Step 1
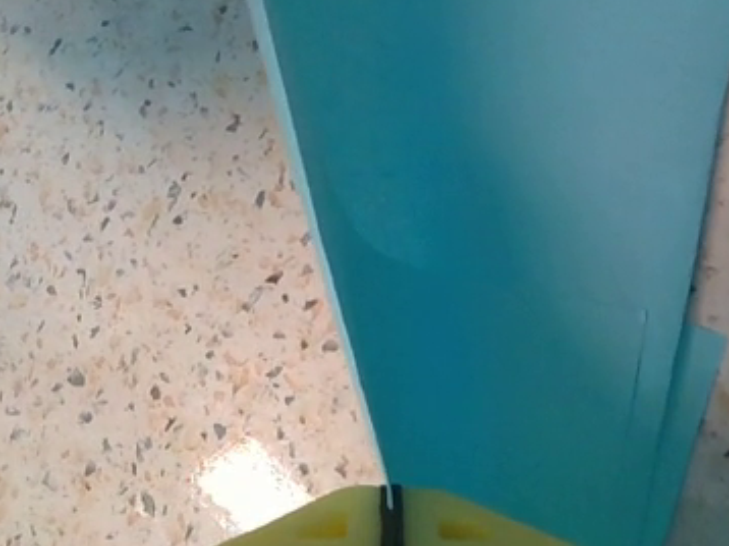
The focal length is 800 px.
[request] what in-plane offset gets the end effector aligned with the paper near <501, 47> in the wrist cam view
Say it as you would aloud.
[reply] two centimetres to the right, then four centimetres up
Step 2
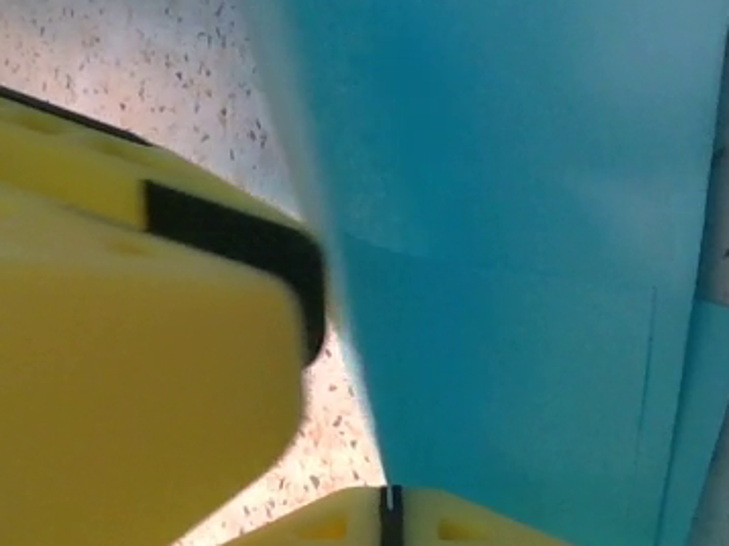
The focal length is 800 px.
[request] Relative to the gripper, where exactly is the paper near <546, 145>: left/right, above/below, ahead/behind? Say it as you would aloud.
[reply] two centimetres to the right, then three centimetres up, then four centimetres forward
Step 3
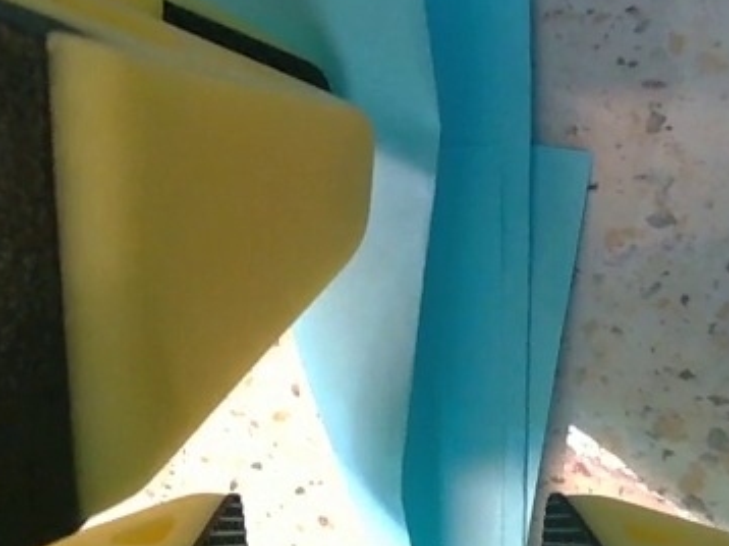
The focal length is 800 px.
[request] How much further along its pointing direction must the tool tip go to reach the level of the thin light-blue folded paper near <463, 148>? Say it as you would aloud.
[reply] three centimetres
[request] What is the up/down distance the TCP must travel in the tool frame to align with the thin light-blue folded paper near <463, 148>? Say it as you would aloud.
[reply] four centimetres up
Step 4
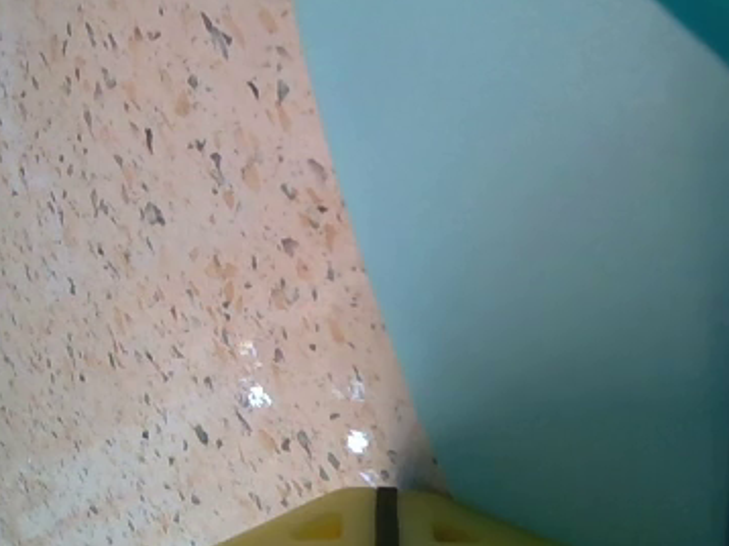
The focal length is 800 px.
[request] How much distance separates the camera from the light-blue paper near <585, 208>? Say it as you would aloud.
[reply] six centimetres
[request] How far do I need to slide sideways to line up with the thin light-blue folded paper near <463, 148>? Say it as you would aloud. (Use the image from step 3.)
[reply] one centimetre to the right
